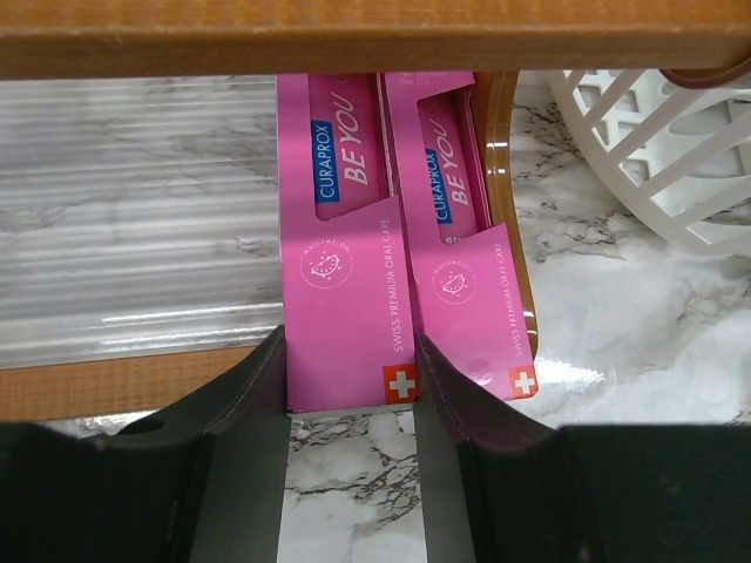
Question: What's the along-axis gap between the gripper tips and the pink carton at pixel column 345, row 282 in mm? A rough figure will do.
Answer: 18

